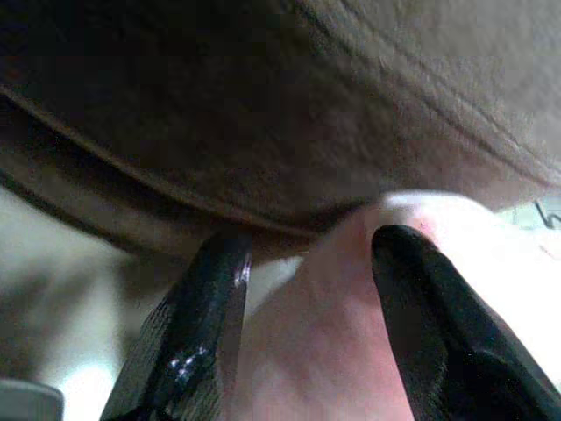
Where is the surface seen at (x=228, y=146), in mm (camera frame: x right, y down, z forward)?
(-25, -30, 165)

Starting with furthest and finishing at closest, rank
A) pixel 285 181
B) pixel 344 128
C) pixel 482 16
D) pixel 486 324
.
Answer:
pixel 285 181
pixel 344 128
pixel 482 16
pixel 486 324

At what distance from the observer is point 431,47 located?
0.373 feet

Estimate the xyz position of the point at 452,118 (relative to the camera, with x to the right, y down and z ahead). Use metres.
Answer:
(0.064, -0.034, 0.132)

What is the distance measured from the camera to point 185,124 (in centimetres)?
16.0

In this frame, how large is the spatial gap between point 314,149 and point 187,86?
5.7cm

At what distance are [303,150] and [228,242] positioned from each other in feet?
0.242

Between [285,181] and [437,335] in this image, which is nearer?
[437,335]

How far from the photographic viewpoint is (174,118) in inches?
6.24

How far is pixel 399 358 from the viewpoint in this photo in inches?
3.28

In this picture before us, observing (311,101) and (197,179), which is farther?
(197,179)

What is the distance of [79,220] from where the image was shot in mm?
379

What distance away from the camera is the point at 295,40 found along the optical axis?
0.357 ft

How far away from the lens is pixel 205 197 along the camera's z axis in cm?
21.1

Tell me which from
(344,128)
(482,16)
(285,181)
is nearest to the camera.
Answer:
(482,16)

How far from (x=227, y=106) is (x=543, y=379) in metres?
0.126

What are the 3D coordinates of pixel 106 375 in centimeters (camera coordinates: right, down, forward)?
(-17.4, 16.5, 35.3)

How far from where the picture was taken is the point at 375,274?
105mm

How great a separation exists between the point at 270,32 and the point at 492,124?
9.3 cm

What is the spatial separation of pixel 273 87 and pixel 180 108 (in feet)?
0.154

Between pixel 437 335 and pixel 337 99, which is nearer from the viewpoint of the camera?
pixel 437 335

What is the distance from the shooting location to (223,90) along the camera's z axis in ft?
0.444
